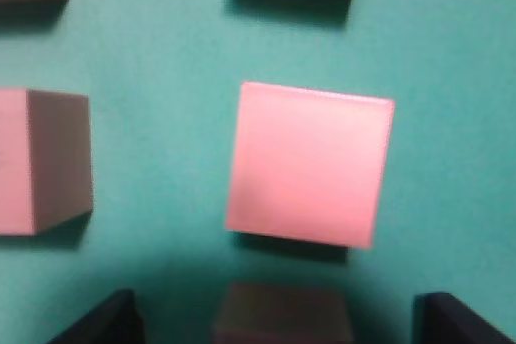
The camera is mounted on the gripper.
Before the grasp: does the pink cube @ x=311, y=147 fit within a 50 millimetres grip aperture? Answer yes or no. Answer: Yes.
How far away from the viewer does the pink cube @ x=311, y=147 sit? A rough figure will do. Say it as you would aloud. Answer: Ninety-nine millimetres.
